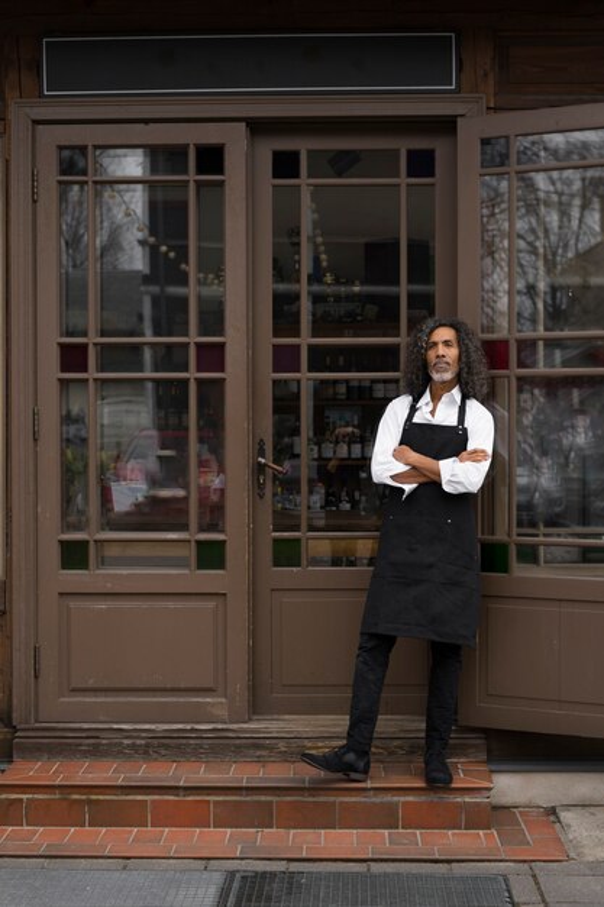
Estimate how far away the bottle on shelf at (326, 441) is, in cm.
515.2
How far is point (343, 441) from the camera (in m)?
5.160
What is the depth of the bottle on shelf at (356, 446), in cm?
516.8
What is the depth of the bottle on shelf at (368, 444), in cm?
517.6
